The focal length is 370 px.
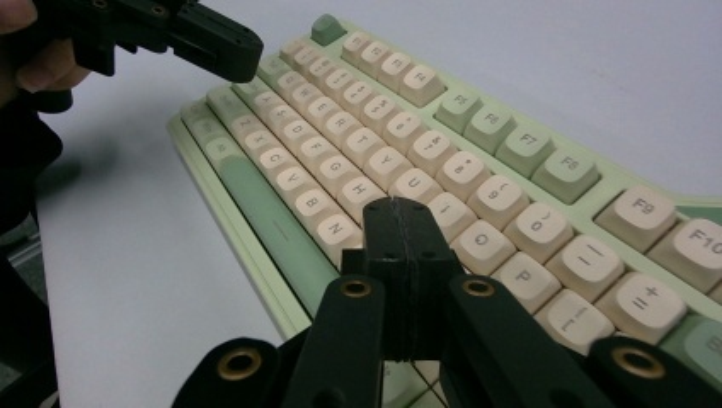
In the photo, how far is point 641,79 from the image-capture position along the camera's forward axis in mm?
215

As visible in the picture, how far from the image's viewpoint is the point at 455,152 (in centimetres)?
16.2

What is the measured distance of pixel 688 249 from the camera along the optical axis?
113 mm

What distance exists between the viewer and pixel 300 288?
142 millimetres

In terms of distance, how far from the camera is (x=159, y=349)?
0.539ft

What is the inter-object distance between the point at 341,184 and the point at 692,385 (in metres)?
0.13

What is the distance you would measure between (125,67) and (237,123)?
22.2cm

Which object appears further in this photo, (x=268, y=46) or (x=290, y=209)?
(x=268, y=46)

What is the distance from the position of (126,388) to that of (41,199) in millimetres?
165

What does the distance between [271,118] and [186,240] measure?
8.1cm

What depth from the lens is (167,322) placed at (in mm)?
172

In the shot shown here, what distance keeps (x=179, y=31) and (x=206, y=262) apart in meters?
0.11

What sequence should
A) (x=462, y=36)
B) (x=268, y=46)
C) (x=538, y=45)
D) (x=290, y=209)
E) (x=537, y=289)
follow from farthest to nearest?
1. (x=268, y=46)
2. (x=462, y=36)
3. (x=538, y=45)
4. (x=290, y=209)
5. (x=537, y=289)

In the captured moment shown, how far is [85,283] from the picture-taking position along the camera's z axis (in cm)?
19.5

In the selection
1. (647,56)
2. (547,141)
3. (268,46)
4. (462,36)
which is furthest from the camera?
(268,46)

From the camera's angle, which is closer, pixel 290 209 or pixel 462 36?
pixel 290 209

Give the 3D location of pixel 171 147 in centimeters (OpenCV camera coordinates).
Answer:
(-13.1, -3.9, 25.5)

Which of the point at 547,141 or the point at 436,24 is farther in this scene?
the point at 436,24

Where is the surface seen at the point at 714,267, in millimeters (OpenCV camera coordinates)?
(105, 19, 109)

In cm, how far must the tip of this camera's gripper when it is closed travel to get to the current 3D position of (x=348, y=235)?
3.9

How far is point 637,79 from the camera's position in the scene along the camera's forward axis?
215mm

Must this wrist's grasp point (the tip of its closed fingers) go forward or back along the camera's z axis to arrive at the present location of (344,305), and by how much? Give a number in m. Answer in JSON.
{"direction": "back", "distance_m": 0.047}

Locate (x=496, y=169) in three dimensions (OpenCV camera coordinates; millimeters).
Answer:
(57, -14, 154)

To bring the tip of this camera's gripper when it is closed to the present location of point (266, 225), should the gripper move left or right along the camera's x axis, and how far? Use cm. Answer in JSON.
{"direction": "left", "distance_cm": 5.0}

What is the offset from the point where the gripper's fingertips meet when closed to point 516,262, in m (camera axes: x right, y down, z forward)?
(0.045, 0.014, 0.015)

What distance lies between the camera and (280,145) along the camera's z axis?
0.631 feet

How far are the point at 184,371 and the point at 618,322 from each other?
16.3cm
